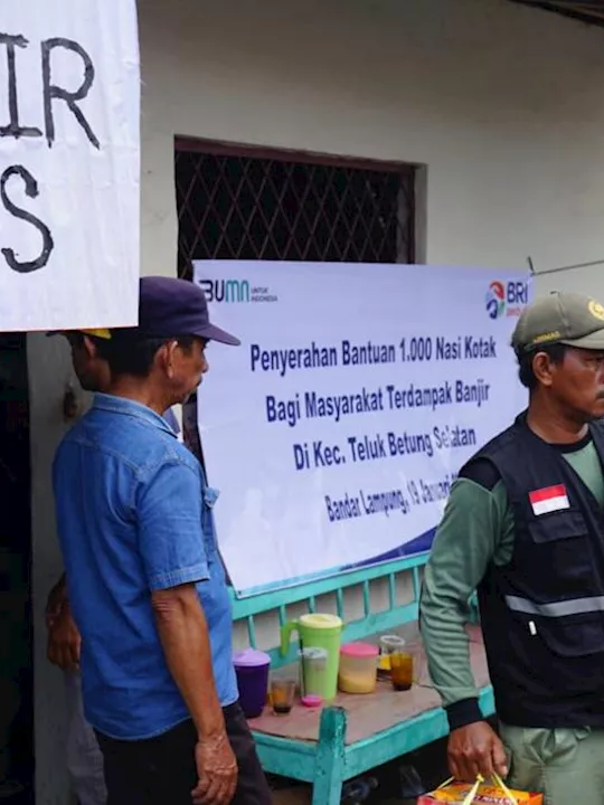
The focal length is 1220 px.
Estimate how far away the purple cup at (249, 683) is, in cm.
365.8
